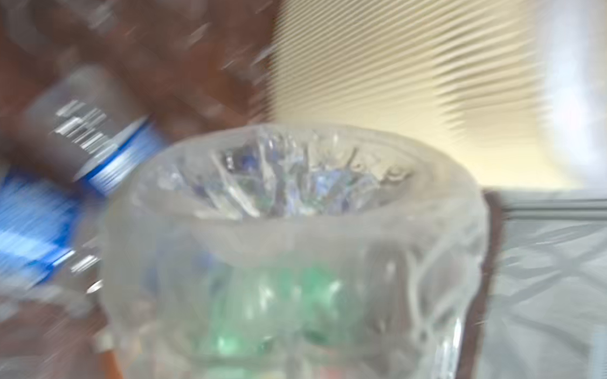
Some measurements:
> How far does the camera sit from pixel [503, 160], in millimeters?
The depth is 248 mm.
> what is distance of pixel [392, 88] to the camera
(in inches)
10.7 in or so.
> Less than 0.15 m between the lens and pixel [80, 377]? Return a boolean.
false
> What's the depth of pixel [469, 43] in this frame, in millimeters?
223 mm.
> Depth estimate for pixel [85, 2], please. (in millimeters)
Around 290 mm.
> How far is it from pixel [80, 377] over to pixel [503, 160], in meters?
It comes to 0.342 m.
